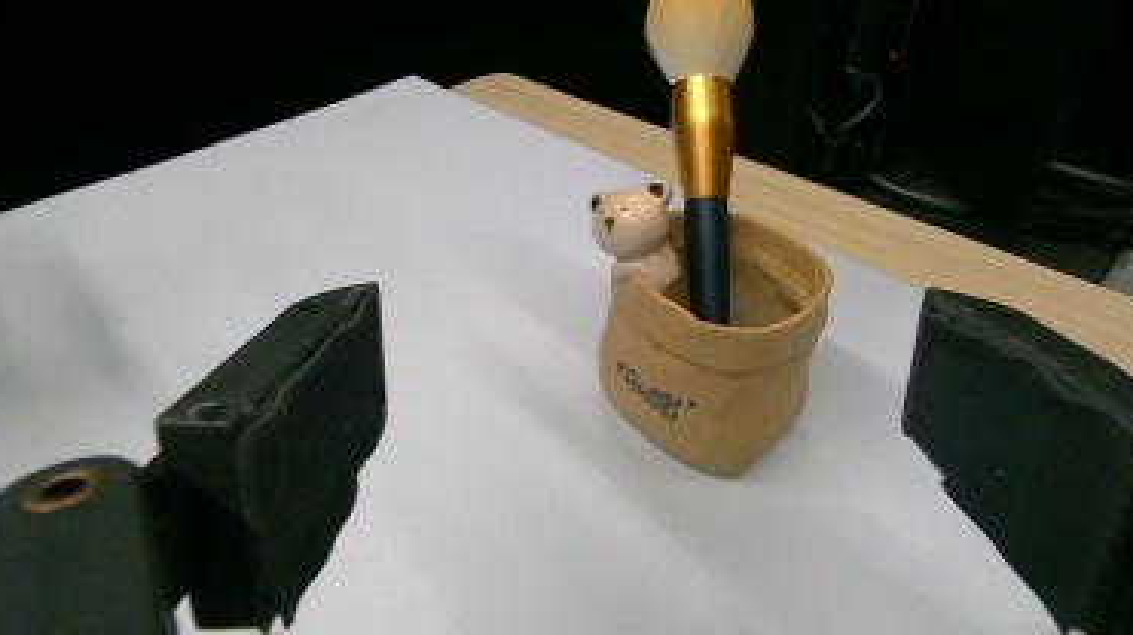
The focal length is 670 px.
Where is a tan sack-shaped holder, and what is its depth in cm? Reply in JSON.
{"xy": [703, 383], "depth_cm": 22.8}
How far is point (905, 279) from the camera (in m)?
0.373
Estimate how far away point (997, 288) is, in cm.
36.3
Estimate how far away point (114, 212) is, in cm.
45.2
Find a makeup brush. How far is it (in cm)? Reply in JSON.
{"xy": [700, 7], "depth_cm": 24.5}
